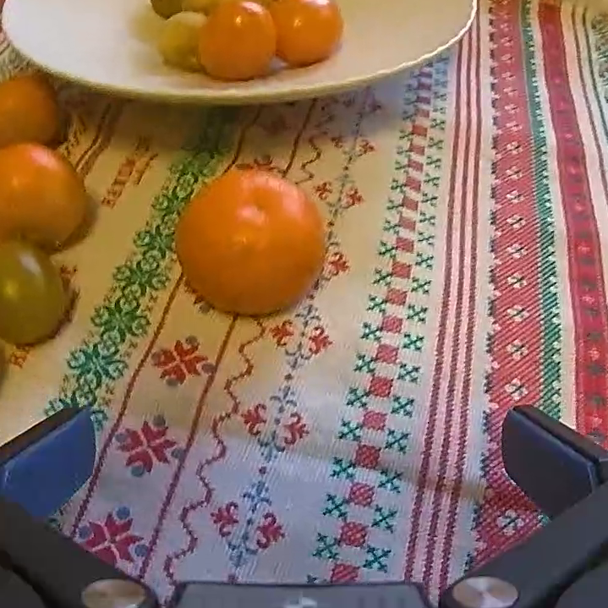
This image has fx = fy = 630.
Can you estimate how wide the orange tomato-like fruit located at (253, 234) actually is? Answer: 0.043 meters
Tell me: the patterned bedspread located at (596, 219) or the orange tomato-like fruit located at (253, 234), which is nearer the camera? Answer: The orange tomato-like fruit
